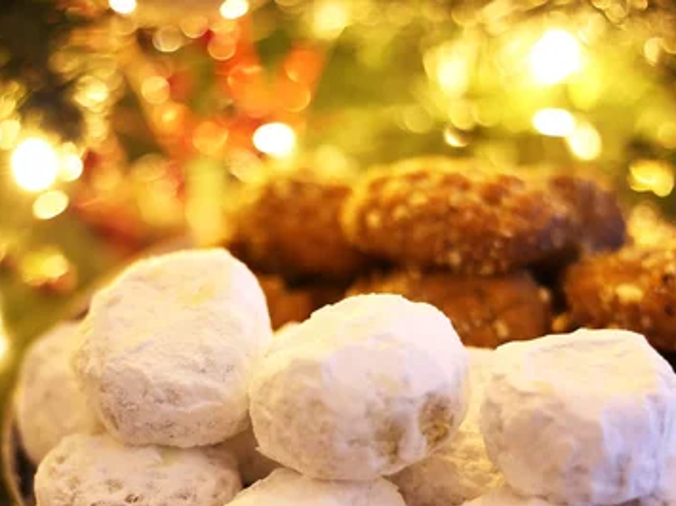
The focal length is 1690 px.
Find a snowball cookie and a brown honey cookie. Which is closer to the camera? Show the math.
Snowball cookie: at (360, 389), depth ≈ 31.2 cm
Brown honey cookie: at (475, 215), depth ≈ 37.8 cm
Depths: 31.2 < 37.8
Closer to the camera: snowball cookie
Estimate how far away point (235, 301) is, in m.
0.343
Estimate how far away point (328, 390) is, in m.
0.312
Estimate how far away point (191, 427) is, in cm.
33.3
